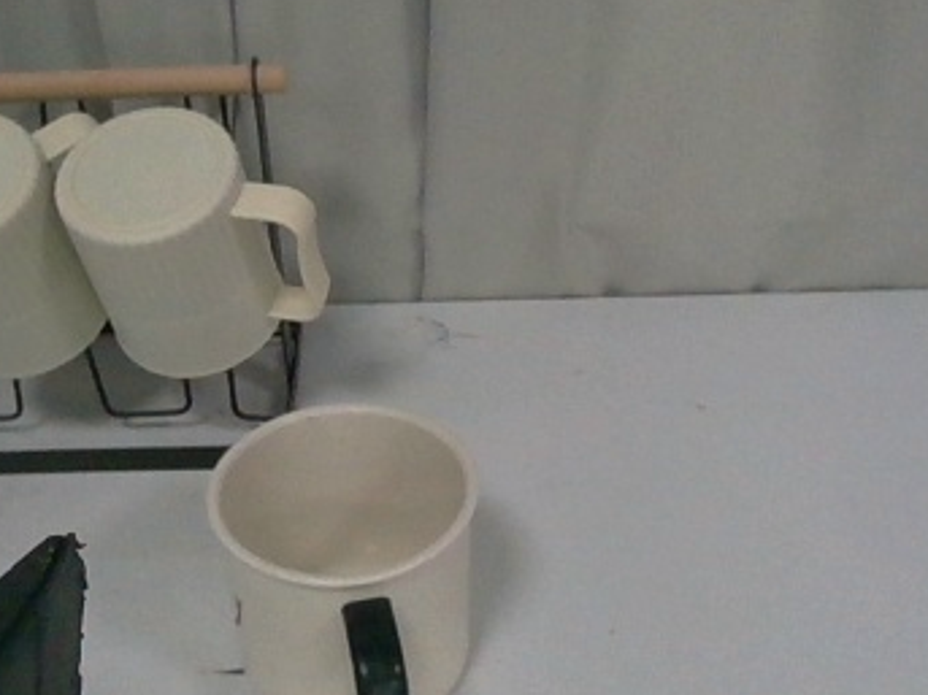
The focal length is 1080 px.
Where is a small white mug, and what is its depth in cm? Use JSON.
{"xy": [160, 206], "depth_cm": 42.4}
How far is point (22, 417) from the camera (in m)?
0.56
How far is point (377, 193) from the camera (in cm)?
59.8
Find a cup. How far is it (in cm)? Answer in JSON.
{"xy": [342, 504], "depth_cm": 43.3}
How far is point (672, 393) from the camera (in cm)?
57.0
